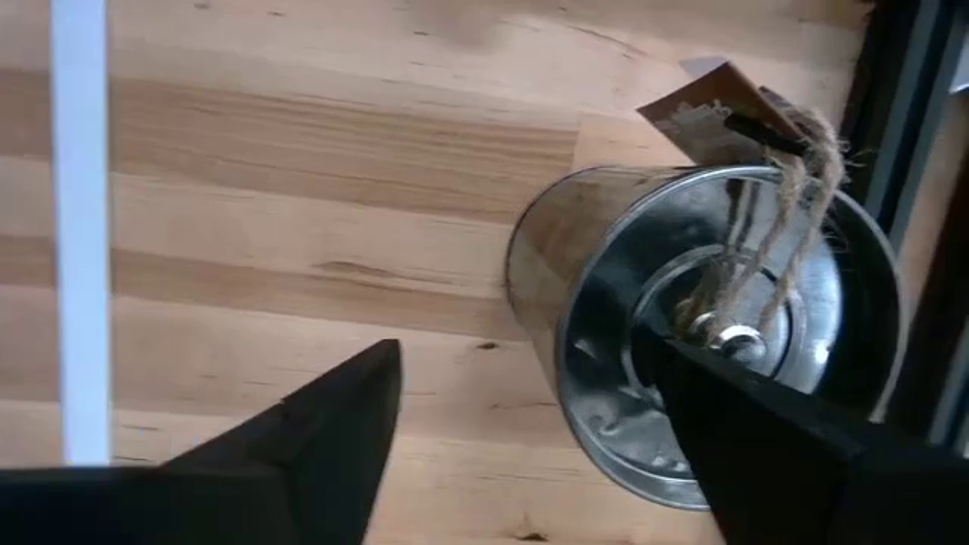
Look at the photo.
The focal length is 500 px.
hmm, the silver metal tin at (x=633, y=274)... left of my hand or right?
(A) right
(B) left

(A) right

